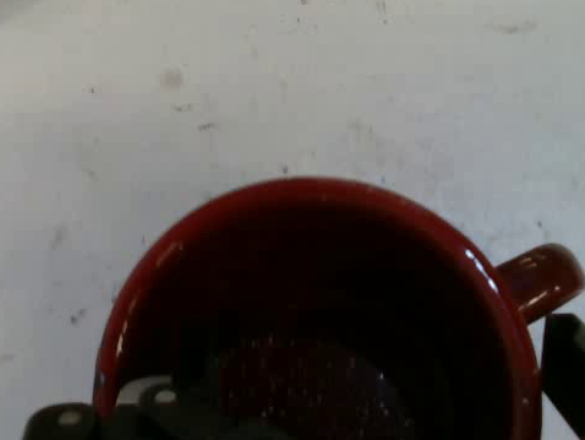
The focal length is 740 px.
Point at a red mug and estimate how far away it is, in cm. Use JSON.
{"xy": [354, 324], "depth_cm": 24.3}
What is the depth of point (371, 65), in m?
0.28
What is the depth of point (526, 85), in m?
0.27
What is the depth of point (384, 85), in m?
0.28
